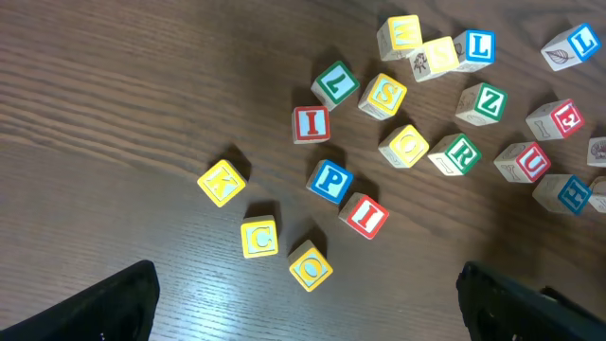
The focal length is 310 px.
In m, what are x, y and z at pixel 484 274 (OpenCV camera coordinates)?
(0.047, 0.027, 0.081)

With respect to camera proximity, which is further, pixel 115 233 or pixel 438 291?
pixel 438 291

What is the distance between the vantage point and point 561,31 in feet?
1.106

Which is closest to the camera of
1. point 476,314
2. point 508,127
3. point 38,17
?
point 476,314

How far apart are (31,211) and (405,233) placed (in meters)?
0.346

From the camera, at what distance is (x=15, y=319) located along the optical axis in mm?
265

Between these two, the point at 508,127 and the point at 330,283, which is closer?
the point at 330,283

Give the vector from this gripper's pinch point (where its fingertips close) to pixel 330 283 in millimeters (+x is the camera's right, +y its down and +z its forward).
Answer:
(26, 77, 207)

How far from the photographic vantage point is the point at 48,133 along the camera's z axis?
269 millimetres

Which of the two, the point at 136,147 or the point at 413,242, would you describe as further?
the point at 413,242

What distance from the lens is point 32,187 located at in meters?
0.267

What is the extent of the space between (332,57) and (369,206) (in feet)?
0.489

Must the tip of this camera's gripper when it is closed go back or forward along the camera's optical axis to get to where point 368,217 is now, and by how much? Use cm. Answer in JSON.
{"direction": "forward", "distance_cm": 18.1}

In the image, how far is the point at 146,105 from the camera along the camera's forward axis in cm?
28.0

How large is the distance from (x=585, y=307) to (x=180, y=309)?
432 mm

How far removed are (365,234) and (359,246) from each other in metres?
0.035

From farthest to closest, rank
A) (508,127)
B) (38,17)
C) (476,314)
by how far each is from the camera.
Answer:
(508,127) → (38,17) → (476,314)

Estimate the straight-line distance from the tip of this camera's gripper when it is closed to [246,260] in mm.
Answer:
210

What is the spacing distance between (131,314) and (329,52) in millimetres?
278

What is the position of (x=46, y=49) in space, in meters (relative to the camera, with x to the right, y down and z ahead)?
(-0.229, -0.107, 0.269)

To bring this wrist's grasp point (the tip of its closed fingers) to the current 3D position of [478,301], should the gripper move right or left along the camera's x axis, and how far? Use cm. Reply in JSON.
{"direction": "right", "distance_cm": 4.6}

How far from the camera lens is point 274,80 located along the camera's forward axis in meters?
0.295

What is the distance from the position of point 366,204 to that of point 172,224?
178 mm

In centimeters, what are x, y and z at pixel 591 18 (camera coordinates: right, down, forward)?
(32.0, -17.1, 34.2)

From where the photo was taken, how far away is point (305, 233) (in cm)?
29.9

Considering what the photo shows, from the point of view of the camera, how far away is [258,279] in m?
0.293

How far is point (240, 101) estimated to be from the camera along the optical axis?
291mm
